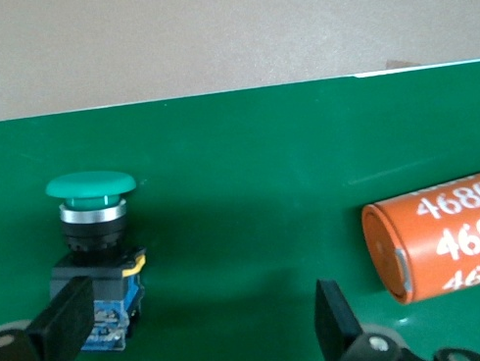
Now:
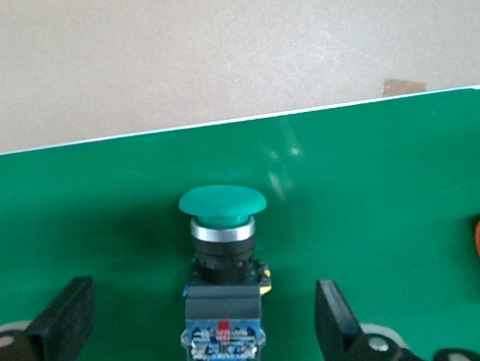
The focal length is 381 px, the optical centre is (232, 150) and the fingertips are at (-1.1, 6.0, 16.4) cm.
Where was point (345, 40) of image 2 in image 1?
[348, 21]
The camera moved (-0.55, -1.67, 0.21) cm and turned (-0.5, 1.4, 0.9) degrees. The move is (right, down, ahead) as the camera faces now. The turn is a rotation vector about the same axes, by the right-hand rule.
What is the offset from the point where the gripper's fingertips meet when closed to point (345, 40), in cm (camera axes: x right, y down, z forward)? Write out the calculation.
Match in image 1: (348, 21)
Lens distortion: small
With the camera's turn undone = (348, 21) rotated by (0.5, -1.4, -0.9) degrees = (336, 16)
Parallax in y = 16 - 40 = -24 px
Pixels from centre = 16 - 150 = -134 px
Depth = (focal length * move down - pixels from centre * move ahead) / parallax = (381 * (-1.67) - (-134) * 0.21) / (-24) = (-636.27 - (-28.14)) / (-24) = -608.13 / (-24) = 25.3 cm
Right of the camera = (x - centre x) * depth / focal length = (345 - 232) * 25.3 / 381 = 7.5 cm
Down from the camera = (y - centre y) * depth / focal length = (40 - 150) * 25.3 / 381 = -7.3 cm
From the fingertips = (right, down, depth) - fingertips = (7.5, -7.3, 25.3) - (-1.1, 6.0, 16.4) = (8.6, -13.3, 8.9) cm
Would closing now pinch that exact spot? no
